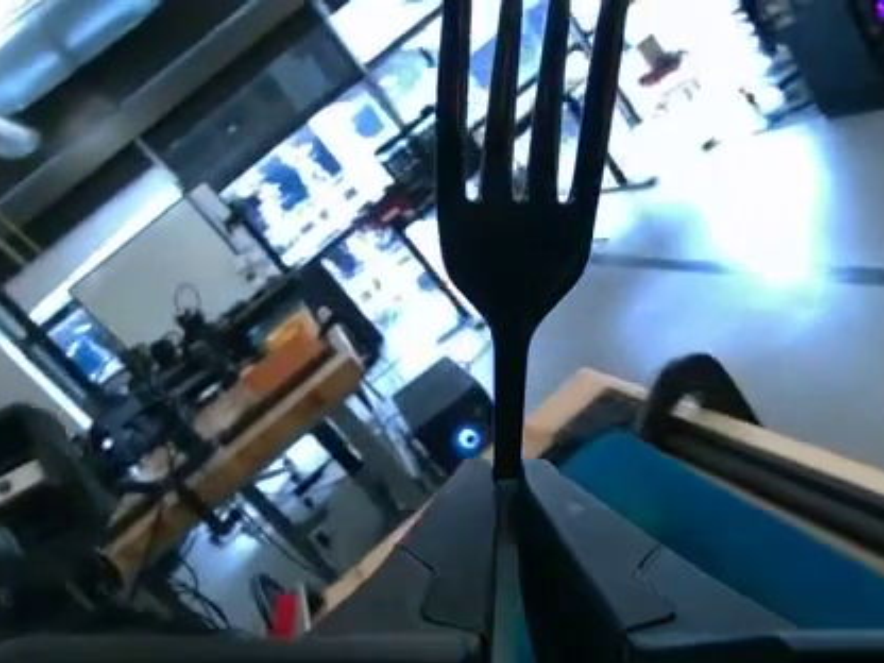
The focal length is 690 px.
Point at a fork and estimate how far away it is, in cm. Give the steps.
Pixel: (515, 241)
Opposite edges: (440, 232), (590, 244)
Size in the image = √((590 − 440)² + (244 − 232)²) = 150 px
True size ≈ 2.2 cm
Depth = focal length × true size ÷ size in the image = 690 × 2.2 ÷ 150 = 10.1 cm
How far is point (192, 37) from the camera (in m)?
3.632
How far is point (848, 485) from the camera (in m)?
0.346
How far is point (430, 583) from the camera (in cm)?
6.6
